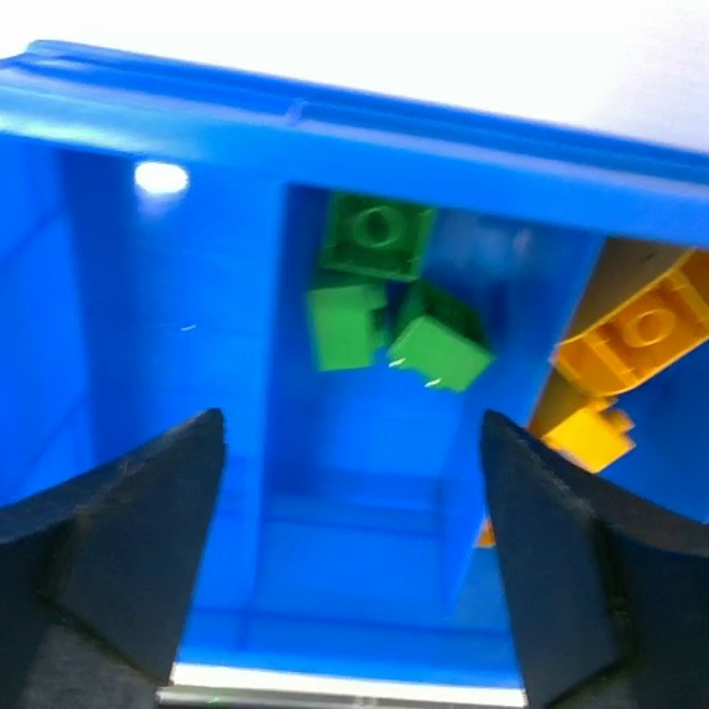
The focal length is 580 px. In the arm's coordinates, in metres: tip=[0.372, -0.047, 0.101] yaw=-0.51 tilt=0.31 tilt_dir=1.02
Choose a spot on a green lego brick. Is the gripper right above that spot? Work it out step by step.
Green lego brick: at (377, 237)
Spot straight below the gripper: (353, 325)
Error right in the image: about 0.008 m
Error up in the image: about 0.026 m
Image right, in the arm's axes = (cos(yaw), sin(yaw)) = (cos(-0.51), sin(-0.51)) = (0.873, -0.488)
Image up, in the arm's axes = (-sin(yaw), cos(yaw)) = (0.488, 0.873)
Move = error right * image right + error up * image up = 0.008 * (0.873, -0.488) + 0.026 * (0.488, 0.873) = (0.020, 0.019) m
New position = tip + move = (0.372, -0.047) + (0.020, 0.019) = (0.392, -0.028) m
Length of the move = sqrt(0.020^2 + 0.019^2) = 0.028 m
Lined up (within 0.02 m)? 0.028 >= 0.02, so no
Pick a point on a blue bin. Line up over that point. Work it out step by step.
Blue bin: at (74, 309)
Spot straight below the gripper: (353, 325)
Error right in the image: about -0.108 m
Error up in the image: about -0.008 m (as if seen from straight overhead; perspective puts the point's pixel above the landing spot)
Image right, in the arm's axes = (cos(yaw), sin(yaw)) = (cos(-0.51), sin(-0.51)) = (0.873, -0.488)
Image up, in the arm's axes = (-sin(yaw), cos(yaw)) = (0.488, 0.873)
Move = error right * image right + error up * image up = -0.108 * (0.873, -0.488) + (-0.008) * (0.488, 0.873) = (-0.098, 0.046) m
New position = tip + move = (0.372, -0.047) + (-0.098, 0.046) = (0.274, -0.001) m
Length of the move = sqrt((-0.098)^2 + 0.046^2) = 0.108 m
Lined up already (within 0.02 m)? 0.108 >= 0.02, so no
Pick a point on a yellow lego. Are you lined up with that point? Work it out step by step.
Yellow lego: at (659, 299)
Spot straight below the gripper: (353, 325)
Error right in the image: about 0.096 m
Error up in the image: about 0.013 m
Image right, in the arm's axes = (cos(yaw), sin(yaw)) = (cos(-0.51), sin(-0.51)) = (0.873, -0.488)
Image up, in the arm's axes = (-sin(yaw), cos(yaw)) = (0.488, 0.873)
Move = error right * image right + error up * image up = 0.096 * (0.873, -0.488) + 0.013 * (0.488, 0.873) = (0.090, -0.035) m
New position = tip + move = (0.372, -0.047) + (0.090, -0.035) = (0.462, -0.082) m
Length of the move = sqrt(0.090^2 + (-0.035)^2) = 0.097 m
Lined up (within 0.02 m)? 0.097 >= 0.02, so no
